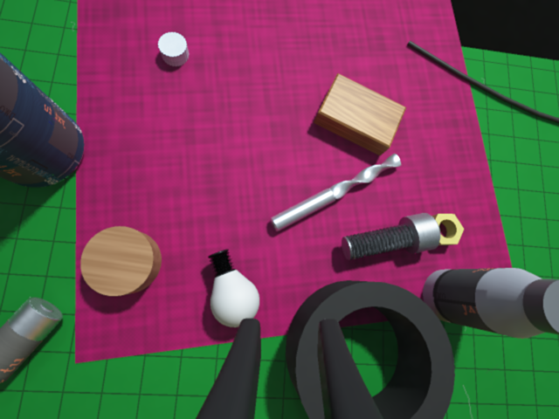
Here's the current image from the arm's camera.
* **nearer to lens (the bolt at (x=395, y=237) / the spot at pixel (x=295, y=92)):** the bolt at (x=395, y=237)
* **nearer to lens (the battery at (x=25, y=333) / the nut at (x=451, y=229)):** the battery
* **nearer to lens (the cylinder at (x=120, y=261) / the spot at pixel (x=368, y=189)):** the cylinder at (x=120, y=261)
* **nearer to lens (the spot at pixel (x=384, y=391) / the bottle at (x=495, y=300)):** the bottle at (x=495, y=300)
